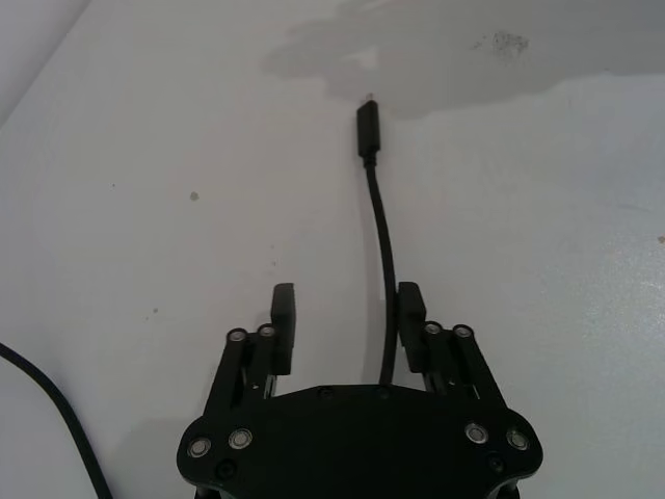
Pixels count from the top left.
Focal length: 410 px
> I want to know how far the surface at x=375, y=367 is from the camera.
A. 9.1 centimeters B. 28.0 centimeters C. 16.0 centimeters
C
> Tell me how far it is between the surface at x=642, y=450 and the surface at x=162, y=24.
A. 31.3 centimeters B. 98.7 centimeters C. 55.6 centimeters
A
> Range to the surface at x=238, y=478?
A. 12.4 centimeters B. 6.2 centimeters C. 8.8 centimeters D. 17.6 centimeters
C
